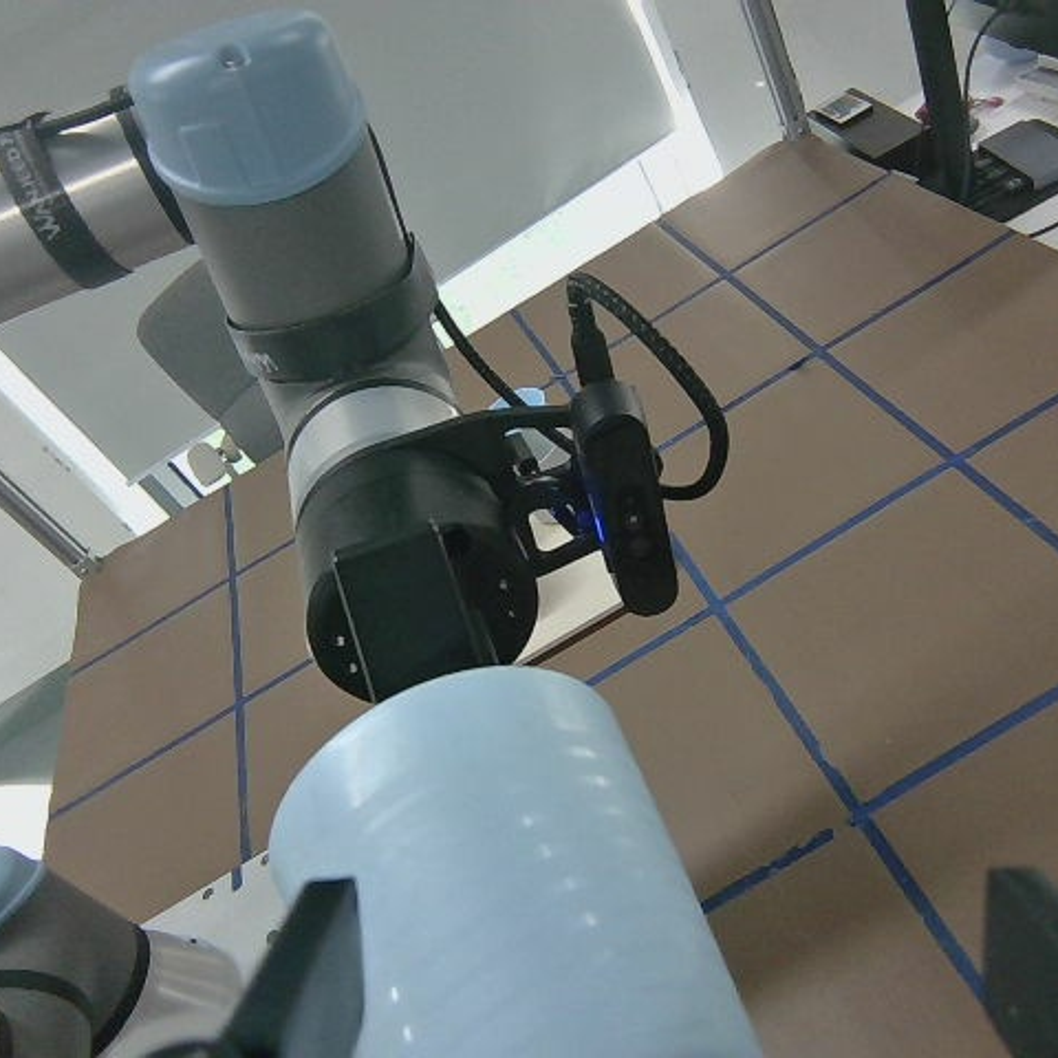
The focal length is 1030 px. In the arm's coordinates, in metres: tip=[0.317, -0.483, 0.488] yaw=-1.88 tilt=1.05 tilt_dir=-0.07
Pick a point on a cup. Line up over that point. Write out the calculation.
Cup: pixel (508, 882)
Going straight down, the gripper lands at: (754, 1018)
Gap right in the picture ≈ -0.036 m
Gap up in the picture ≈ 0.020 m
Picture right, in the arm's axes = (cos(yaw), sin(yaw)) = (cos(-1.88), sin(-1.88)) = (-0.304, -0.953)
Picture up, in the arm's axes = (-sin(yaw), cos(yaw)) = (0.953, -0.304)
Move = gap right × picture right + gap up × picture up = -0.036 × (-0.304, -0.953) + 0.020 × (0.953, -0.304) = (0.030, 0.028) m
New position = tip + move = (0.317, -0.483) + (0.030, 0.028) = (0.347, -0.455) m
Distance to move = √(0.030² + 0.028²) = 0.041 m
Lined up before moving (within 0.02 m)? 0.041 ≥ 0.02, so no
